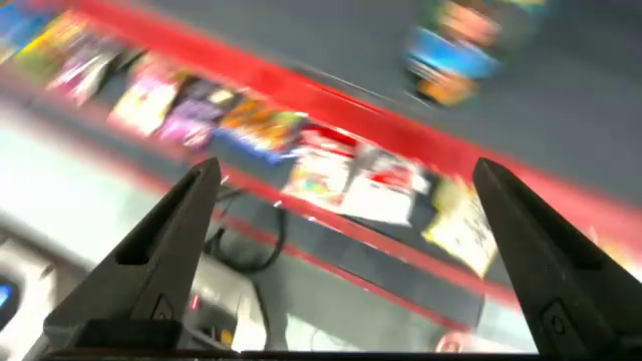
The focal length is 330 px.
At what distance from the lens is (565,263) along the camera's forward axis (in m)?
0.079

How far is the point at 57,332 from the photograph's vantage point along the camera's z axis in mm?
62

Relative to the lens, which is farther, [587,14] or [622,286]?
[587,14]

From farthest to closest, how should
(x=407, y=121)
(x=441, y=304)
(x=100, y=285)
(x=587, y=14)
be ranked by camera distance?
(x=441, y=304) → (x=587, y=14) → (x=407, y=121) → (x=100, y=285)

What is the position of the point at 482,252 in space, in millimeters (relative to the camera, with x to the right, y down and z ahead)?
(328, 143, 668)

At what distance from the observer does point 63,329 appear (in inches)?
2.45

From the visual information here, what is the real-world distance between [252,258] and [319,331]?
30.2cm

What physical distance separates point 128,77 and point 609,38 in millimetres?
903

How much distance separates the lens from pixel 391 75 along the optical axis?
1.028 ft

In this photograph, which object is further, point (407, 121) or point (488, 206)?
point (407, 121)

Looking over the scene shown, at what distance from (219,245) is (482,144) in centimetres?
94.0

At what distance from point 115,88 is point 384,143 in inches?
29.51

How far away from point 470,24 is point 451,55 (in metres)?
0.029

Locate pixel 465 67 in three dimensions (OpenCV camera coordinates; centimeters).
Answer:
(11.0, -8.6, 24.8)

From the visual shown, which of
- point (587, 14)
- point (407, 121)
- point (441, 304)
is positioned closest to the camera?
point (407, 121)

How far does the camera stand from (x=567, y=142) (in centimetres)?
29.7

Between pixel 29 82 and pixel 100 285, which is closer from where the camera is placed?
pixel 100 285

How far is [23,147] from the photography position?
118.5 cm

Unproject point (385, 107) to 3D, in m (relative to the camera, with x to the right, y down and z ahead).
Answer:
(0.059, -0.067, 0.301)

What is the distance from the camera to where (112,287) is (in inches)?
2.77

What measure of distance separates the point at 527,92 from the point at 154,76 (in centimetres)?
75.0

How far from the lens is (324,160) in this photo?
2.282 feet

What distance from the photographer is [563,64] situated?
0.331m
